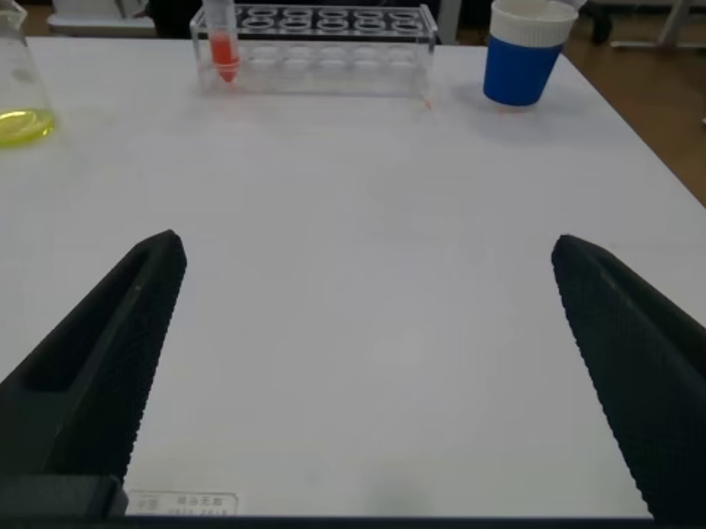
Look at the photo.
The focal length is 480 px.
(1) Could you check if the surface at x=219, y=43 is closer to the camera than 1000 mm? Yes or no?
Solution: yes
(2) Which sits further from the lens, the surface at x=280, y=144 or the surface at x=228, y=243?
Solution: the surface at x=280, y=144
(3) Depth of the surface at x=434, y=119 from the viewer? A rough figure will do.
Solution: 481 mm
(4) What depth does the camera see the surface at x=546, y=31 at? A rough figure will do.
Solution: 436 mm
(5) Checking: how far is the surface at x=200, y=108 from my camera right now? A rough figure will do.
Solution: 482 mm
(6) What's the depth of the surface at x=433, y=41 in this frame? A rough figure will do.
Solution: 478 mm
